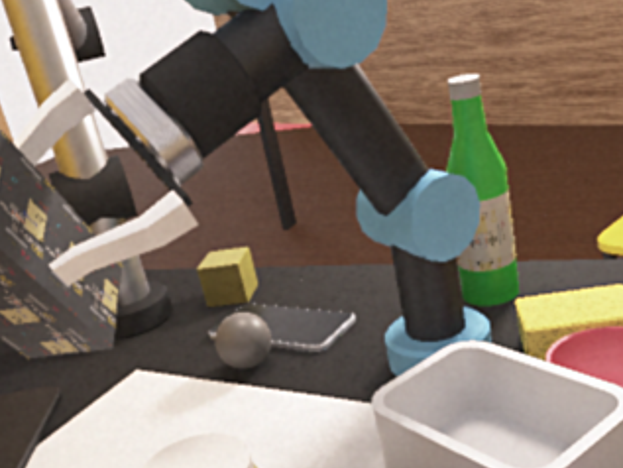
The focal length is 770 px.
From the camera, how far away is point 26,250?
0.471 meters

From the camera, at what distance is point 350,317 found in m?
0.826

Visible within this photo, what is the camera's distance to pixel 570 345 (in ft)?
2.116

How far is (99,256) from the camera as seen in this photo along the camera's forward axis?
48.0 centimetres

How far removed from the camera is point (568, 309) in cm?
67.5

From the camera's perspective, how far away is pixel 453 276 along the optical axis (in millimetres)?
670

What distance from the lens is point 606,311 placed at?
2.159 feet

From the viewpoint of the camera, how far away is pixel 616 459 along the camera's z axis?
48.4 centimetres

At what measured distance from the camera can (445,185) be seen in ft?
2.067
